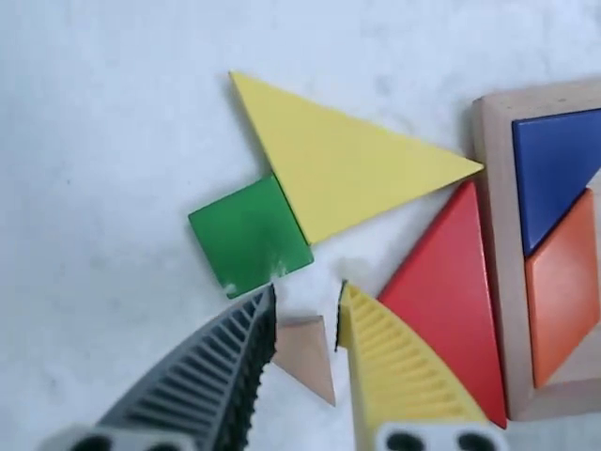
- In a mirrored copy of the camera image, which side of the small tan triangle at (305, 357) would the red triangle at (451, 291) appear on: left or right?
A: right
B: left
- B
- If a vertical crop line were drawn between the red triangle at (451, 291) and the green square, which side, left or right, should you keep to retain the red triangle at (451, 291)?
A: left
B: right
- B
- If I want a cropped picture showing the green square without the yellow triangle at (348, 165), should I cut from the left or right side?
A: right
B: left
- A
